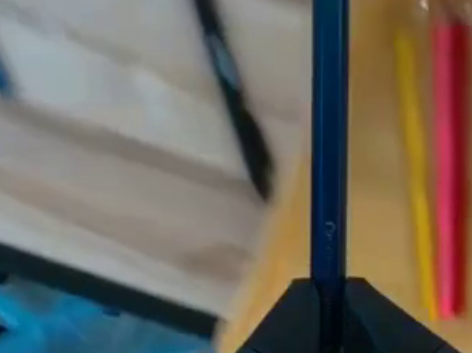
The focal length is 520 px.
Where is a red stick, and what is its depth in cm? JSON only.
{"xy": [451, 29], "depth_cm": 23.1}
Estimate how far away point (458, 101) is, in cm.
24.3
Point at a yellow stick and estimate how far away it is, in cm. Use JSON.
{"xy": [411, 117], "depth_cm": 25.1}
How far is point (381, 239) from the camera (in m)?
0.285
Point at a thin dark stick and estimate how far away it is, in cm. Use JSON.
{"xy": [254, 150], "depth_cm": 26.5}
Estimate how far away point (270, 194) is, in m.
0.281
